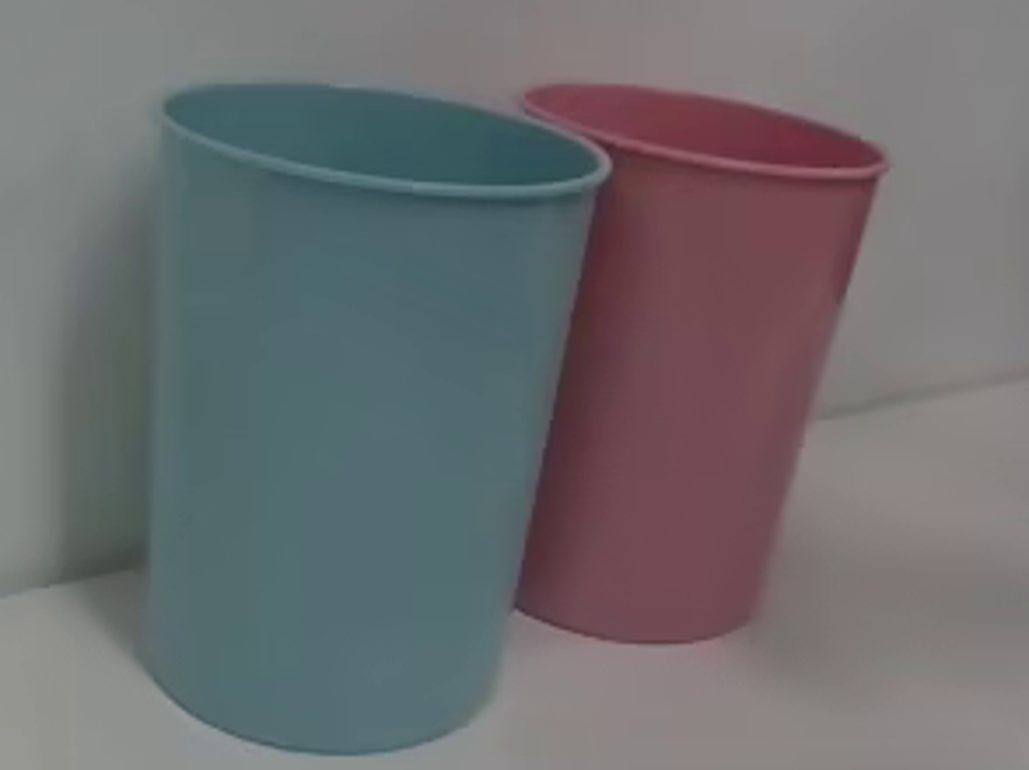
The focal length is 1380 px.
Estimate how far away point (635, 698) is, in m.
0.565
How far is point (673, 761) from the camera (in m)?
0.523
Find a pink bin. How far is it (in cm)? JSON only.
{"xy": [715, 278], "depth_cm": 53.7}
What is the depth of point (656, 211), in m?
0.530
